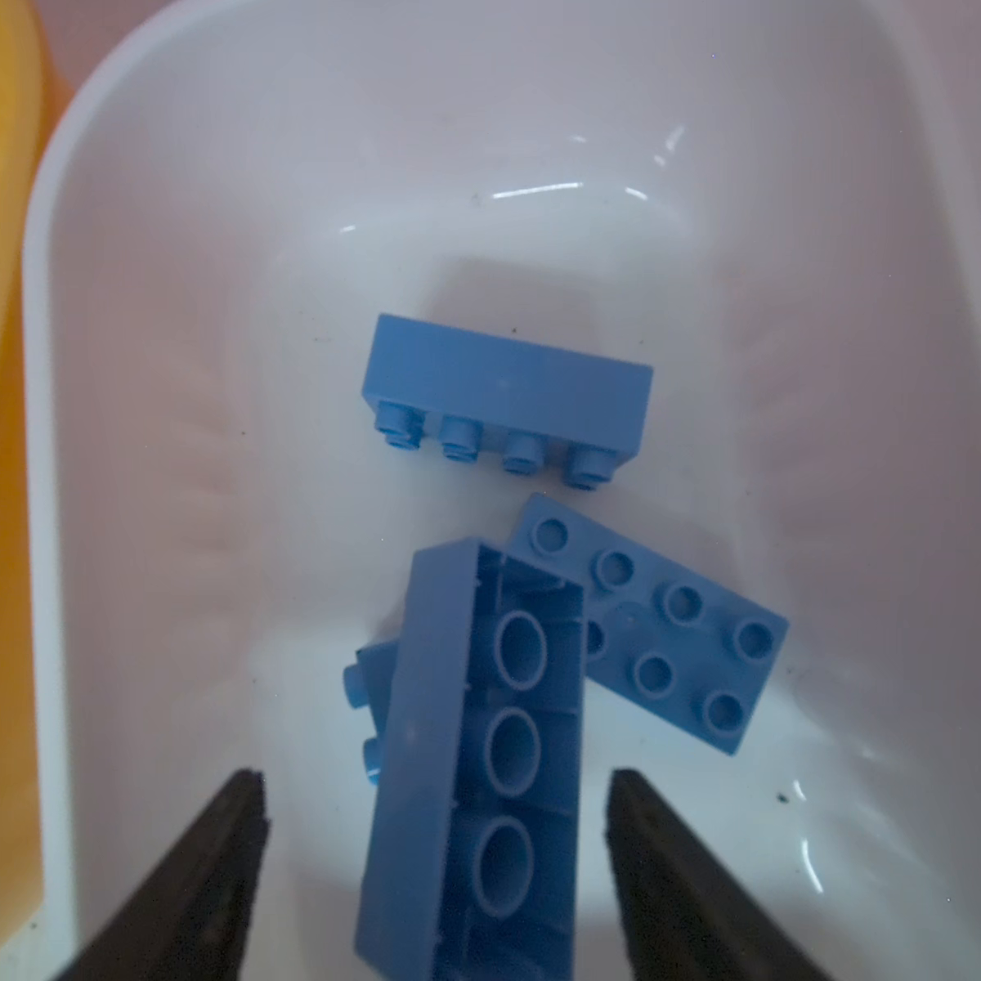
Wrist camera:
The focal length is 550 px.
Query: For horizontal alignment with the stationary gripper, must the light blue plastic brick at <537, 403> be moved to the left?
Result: Yes
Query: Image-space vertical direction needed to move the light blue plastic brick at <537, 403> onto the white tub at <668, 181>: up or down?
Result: up
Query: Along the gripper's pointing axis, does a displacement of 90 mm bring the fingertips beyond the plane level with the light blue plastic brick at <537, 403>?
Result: Yes
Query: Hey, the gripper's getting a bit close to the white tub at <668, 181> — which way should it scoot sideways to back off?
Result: left
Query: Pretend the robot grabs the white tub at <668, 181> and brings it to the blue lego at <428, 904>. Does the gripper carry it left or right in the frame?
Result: left
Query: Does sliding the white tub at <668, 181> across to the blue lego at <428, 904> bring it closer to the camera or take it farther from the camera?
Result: closer
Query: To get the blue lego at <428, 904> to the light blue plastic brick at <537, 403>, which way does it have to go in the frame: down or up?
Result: up
